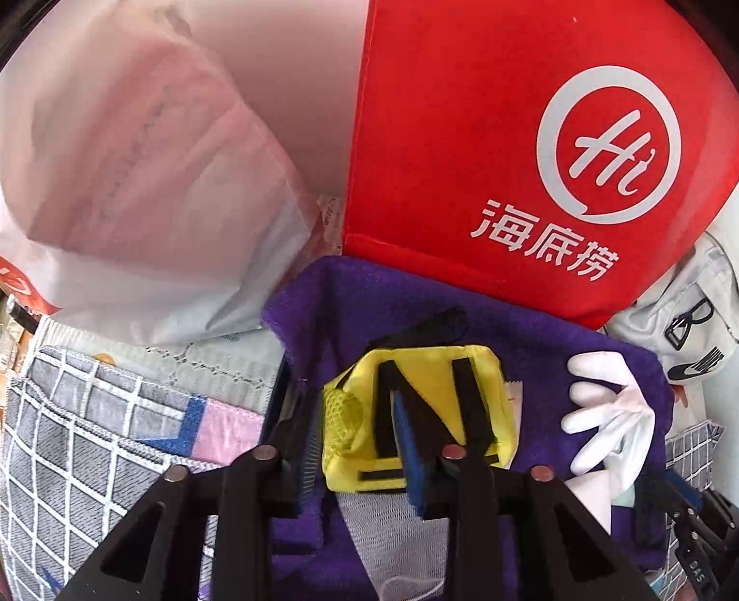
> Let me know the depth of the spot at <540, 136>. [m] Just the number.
0.093
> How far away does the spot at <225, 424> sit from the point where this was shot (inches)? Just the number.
5.7
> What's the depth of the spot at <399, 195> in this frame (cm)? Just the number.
13.8
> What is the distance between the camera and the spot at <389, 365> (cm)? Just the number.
14.9
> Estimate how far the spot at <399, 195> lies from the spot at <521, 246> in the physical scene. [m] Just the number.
0.071
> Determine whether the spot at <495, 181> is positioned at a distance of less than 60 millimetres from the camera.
no
